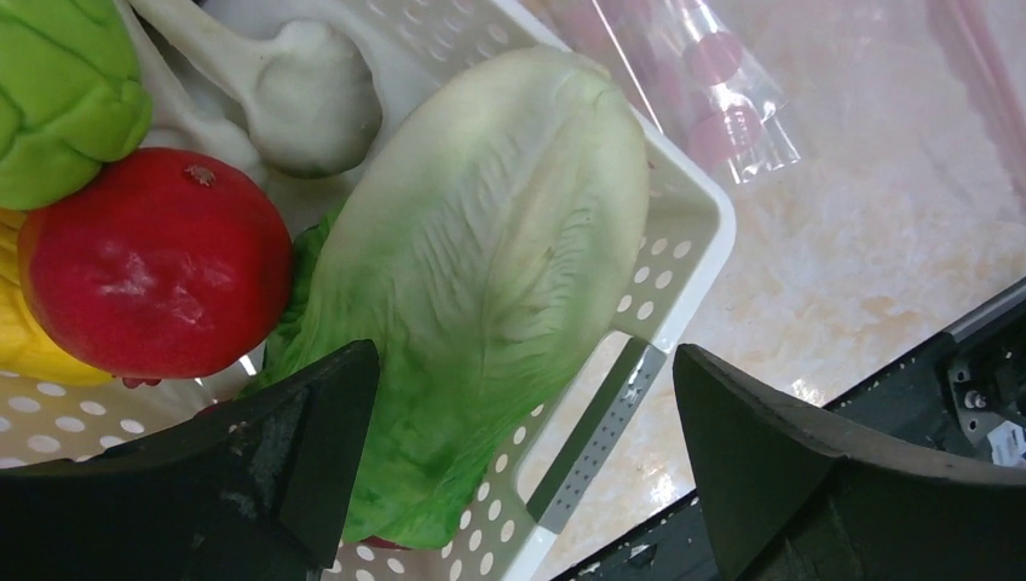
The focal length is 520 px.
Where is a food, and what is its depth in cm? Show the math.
Pixel: (155, 257)
Edge pixels: (101, 173), (219, 368)
Size in the image = √((219 − 101)² + (368 − 173)²) = 228 px
Physical size ≈ 6.5 cm
Depth = focal length × physical size ÷ size in the image = 520 × 6.5 ÷ 228 = 14.8 cm
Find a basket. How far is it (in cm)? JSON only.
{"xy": [421, 36], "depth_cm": 21.5}
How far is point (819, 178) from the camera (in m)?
0.319
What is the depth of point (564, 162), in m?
0.140
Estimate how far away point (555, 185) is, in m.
0.140
